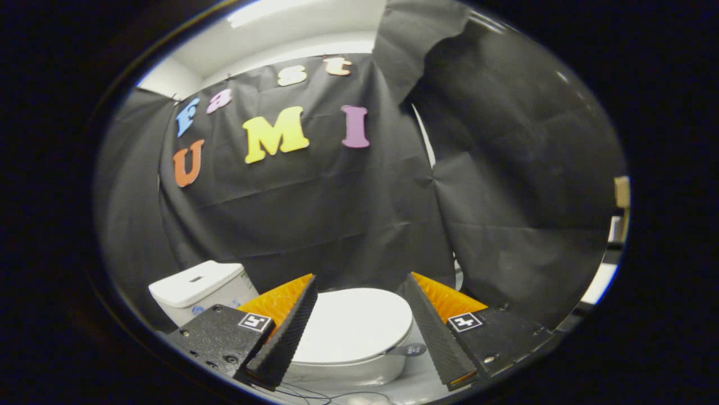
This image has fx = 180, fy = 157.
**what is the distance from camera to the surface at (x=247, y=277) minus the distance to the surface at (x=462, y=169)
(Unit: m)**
-0.220 m

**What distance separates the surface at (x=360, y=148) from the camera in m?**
0.995 m

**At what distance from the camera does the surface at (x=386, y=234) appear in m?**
1.026 m

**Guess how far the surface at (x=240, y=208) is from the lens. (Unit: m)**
0.885 m

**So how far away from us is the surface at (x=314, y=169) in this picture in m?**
0.953 m

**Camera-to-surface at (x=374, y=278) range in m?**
1.018 m

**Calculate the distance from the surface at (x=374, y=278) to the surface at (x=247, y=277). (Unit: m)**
0.743 m

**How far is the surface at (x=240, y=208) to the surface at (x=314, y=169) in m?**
0.529 m

